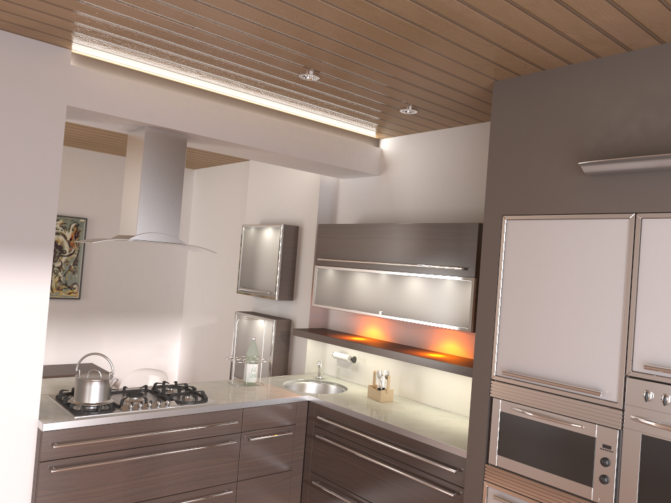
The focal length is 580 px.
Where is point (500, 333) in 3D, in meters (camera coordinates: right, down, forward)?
(0.76, 0.38, 2.69)

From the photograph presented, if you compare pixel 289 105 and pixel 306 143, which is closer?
pixel 289 105

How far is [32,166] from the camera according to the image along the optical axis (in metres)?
2.74

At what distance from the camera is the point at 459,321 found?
10.6 feet

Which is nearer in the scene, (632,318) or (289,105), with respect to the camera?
(632,318)

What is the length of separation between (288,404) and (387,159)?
6.01ft

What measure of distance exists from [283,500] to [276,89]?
2502mm

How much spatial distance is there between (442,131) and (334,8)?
1.80 metres

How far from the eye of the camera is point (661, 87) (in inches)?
87.6

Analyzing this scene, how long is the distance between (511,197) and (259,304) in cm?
283

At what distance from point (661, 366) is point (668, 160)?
30.0 inches

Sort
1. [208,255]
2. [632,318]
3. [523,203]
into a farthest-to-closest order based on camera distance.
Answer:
[208,255], [523,203], [632,318]

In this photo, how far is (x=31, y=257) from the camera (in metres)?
2.75

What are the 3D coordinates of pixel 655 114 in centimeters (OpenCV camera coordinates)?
(123, -53, 223)

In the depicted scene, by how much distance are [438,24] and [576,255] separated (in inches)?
43.4

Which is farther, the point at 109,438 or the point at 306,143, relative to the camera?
the point at 306,143

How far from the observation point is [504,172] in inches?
107

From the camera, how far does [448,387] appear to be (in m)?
3.61

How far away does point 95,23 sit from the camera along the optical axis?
8.09 feet

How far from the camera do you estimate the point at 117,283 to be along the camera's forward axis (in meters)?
5.95

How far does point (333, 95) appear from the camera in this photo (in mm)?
3239

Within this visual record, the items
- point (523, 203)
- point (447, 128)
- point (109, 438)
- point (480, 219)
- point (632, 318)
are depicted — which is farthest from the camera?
point (447, 128)

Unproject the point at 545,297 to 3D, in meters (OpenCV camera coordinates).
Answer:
(0.91, 0.20, 2.53)
